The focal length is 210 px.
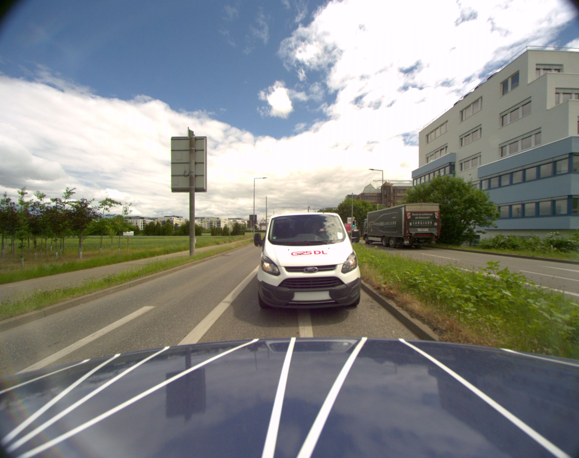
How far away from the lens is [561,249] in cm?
1380

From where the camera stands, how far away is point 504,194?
2335 cm

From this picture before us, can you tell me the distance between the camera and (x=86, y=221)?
55.9 feet

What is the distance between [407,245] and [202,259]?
1375cm

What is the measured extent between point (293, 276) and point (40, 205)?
82.0 ft

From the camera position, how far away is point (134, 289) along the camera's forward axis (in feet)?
20.6

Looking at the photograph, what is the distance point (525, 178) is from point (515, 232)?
27.4 ft

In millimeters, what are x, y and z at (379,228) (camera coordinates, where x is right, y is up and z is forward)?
(8467, 41, 19416)

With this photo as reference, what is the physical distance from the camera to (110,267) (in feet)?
44.6

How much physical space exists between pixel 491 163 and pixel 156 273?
116 feet

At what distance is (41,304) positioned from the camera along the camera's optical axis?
16.5 feet

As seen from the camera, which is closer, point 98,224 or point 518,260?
point 518,260

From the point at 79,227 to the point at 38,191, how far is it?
775 centimetres

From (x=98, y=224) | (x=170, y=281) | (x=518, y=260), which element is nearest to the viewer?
(x=170, y=281)

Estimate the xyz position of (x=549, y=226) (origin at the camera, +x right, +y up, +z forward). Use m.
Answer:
(24.31, 0.22, 19.14)

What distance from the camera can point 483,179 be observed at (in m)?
26.0

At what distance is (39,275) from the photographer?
34.5ft

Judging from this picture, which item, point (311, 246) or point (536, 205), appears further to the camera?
point (536, 205)

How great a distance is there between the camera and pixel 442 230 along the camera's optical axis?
14211mm

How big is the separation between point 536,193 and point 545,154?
12.1 ft

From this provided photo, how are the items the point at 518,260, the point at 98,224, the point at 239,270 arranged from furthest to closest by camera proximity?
1. the point at 98,224
2. the point at 518,260
3. the point at 239,270

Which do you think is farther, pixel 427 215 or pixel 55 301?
pixel 427 215

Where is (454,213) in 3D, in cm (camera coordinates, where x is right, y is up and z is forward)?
(1317, 126, 1652)
